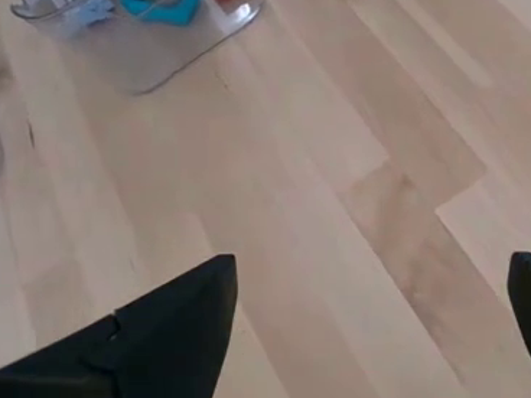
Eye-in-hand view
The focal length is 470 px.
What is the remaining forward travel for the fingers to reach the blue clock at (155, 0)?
35.2 cm
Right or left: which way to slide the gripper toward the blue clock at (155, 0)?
Left
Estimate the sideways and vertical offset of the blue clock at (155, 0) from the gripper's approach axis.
Left 17.0 cm; up 7.2 cm
